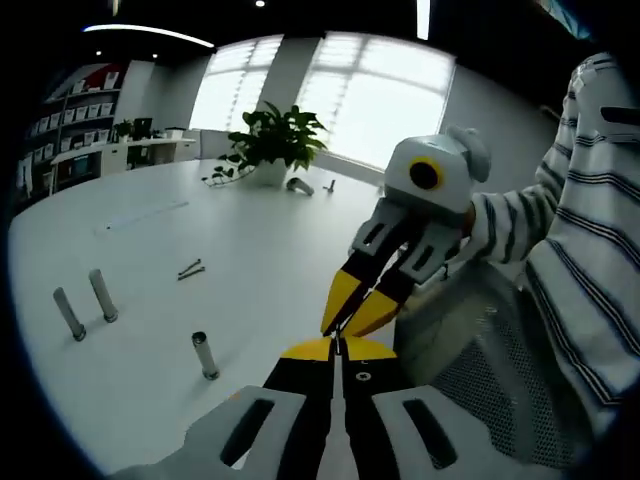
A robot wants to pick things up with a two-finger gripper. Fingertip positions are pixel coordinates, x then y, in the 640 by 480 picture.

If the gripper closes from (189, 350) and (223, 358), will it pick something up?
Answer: Yes

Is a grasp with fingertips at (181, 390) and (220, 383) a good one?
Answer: No

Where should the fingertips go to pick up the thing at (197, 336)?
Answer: [[187, 360], [223, 353]]

